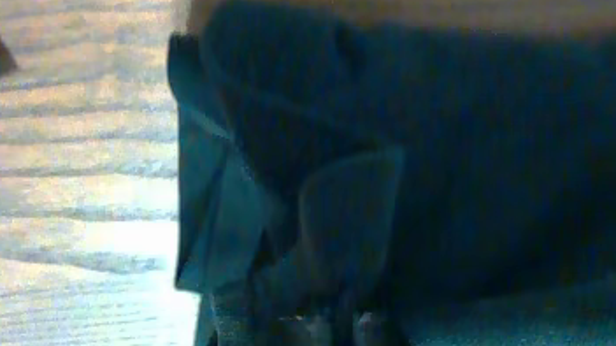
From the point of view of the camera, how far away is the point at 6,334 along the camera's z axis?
21.9cm

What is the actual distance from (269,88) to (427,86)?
0.163ft

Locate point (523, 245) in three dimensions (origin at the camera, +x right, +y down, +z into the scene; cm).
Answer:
(7.2, 2.4, 18.9)

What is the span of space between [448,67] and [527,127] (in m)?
0.033

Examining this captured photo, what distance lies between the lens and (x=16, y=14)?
183 millimetres

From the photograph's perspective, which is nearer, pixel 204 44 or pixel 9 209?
pixel 204 44

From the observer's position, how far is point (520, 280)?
190mm

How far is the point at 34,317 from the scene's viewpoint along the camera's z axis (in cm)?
21.6

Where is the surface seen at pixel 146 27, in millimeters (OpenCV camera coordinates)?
(-52, -47, 183)

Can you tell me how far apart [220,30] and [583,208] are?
0.132m

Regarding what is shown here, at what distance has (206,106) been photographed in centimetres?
18.0

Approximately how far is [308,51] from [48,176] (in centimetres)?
9.9

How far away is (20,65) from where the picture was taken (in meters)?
0.188

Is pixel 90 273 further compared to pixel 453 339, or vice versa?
pixel 90 273

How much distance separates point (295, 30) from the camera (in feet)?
0.577

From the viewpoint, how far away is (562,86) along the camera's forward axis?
0.176m

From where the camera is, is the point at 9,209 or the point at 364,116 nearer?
the point at 364,116

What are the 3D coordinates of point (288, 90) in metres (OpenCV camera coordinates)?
(-0.006, -0.026, 0.177)

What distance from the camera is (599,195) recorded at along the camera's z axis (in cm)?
18.5

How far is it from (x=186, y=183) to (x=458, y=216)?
0.091 metres

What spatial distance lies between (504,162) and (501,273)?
0.037 m
